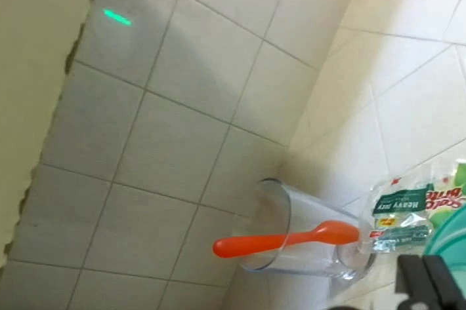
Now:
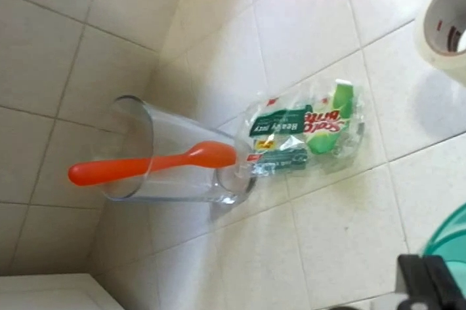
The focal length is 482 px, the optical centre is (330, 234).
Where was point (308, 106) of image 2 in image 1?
[430, 185]
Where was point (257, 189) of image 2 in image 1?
[377, 265]
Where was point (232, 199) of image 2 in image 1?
[351, 276]
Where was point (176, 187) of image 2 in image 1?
[302, 262]
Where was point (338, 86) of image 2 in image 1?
[460, 166]
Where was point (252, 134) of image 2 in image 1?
[375, 212]
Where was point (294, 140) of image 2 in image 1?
[415, 217]
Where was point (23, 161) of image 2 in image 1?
[169, 241]
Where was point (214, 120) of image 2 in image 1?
[337, 202]
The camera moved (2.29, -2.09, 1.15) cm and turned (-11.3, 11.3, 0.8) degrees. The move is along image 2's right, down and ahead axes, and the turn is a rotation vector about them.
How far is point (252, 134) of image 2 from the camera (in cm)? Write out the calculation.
Match in image 1: (375, 212)
Lens distortion: small
Corrected for the turn = (375, 212) rotated by (11.3, -11.3, -0.8) degrees = (278, 114)
Shift in x = 278 - 252 = 26 px
Pixels from centre = 278 - 330 = -52 px
Depth = (focal length × move right - pixels from centre × move ahead) / shift = (482 × 2.29 - (-52) × 1.15) / 26 = (1103.78 - (-59.8)) / 26 = 1163.58 / 26 = 44.8 cm
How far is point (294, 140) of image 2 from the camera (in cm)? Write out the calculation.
Match in image 1: (415, 217)
Lens distortion: small
Corrected for the turn = (415, 217) rotated by (11.3, -11.3, -0.8) degrees = (319, 120)
Shift in x = 319 - 294 = 25 px
Pixels from centre = 319 - 330 = -11 px
Depth = (focal length × move right - pixels from centre × move ahead) / shift = (482 × 2.29 - (-11) × 1.15) / 25 = (1103.78 - (-12.65)) / 25 = 1116.43 / 25 = 44.7 cm
